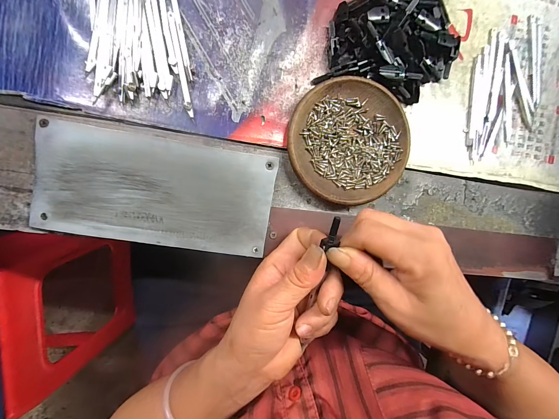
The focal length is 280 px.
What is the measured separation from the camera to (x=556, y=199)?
0.306 meters

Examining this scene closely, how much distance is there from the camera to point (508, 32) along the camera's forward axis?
28.6cm

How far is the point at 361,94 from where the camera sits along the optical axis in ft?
0.861

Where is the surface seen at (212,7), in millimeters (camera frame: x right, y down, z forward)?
(-61, -182, 250)

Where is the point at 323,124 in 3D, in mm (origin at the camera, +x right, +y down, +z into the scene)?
(41, -79, 260)

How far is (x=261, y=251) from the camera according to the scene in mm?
262

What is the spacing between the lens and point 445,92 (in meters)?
0.284

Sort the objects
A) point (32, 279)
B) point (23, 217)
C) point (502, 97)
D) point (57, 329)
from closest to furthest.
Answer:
point (23, 217)
point (502, 97)
point (32, 279)
point (57, 329)

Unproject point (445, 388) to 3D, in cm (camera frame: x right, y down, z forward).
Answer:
(13.7, 14.9, 23.0)

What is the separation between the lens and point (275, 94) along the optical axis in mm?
260

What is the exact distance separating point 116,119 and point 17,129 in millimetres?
79

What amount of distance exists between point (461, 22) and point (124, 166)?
1.167 feet

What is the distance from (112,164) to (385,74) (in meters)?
0.255

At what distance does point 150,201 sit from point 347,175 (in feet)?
0.599

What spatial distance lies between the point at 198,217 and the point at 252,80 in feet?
0.445

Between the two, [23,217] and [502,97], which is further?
[502,97]

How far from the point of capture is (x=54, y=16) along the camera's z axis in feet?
0.768

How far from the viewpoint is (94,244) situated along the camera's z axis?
59.2cm

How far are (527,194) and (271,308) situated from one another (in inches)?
11.97

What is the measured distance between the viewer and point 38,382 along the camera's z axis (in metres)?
0.453

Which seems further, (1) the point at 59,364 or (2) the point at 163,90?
(1) the point at 59,364

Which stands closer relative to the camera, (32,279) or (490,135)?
(490,135)

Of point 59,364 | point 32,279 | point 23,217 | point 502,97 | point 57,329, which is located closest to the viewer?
point 23,217
